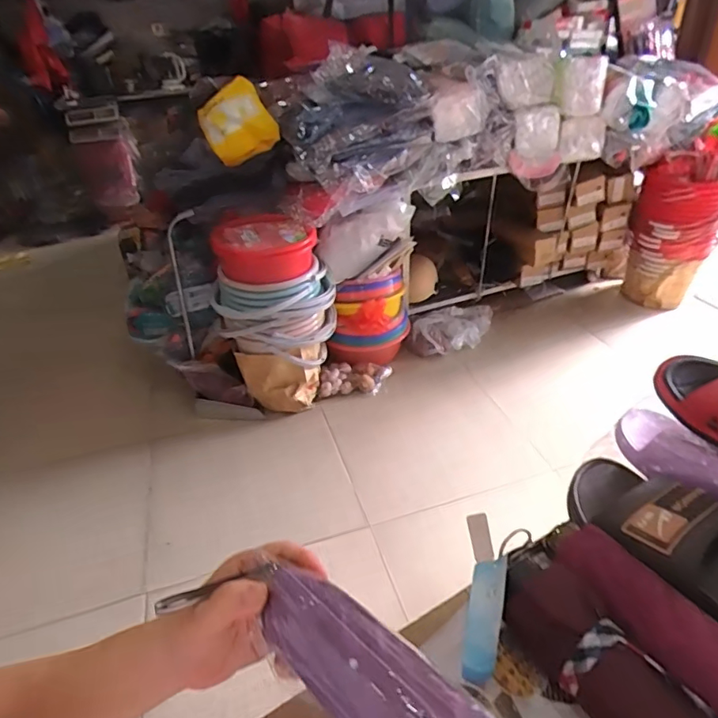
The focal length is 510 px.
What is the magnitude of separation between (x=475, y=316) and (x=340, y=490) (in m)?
1.010

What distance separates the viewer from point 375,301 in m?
1.820

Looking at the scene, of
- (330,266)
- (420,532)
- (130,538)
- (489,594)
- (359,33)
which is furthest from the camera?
(359,33)

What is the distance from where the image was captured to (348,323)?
1.837 metres

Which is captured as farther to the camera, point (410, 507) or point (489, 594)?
point (410, 507)

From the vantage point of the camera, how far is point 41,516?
5.175 ft

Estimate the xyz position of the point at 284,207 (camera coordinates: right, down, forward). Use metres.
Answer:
(-0.256, -0.519, 1.731)

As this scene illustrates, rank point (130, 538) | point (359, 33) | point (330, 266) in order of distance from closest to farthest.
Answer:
point (130, 538) < point (330, 266) < point (359, 33)

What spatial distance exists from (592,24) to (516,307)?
126.1 centimetres

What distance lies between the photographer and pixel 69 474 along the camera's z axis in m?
1.690

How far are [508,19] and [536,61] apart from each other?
0.588 m

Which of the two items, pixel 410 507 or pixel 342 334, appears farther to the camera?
pixel 342 334

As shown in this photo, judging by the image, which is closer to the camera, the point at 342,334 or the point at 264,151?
the point at 264,151

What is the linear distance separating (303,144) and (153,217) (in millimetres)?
692

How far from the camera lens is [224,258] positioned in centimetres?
149.7

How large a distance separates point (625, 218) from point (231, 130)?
1.631 m

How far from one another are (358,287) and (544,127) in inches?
33.69

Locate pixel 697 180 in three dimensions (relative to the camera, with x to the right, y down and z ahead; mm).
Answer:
(1254, -661, 1875)

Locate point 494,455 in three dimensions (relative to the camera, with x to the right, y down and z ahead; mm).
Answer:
(427, 302, 1590)

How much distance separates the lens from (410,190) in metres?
1.691

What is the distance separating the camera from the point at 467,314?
2172 millimetres

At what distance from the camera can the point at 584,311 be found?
7.433 feet

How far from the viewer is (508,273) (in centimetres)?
216.2
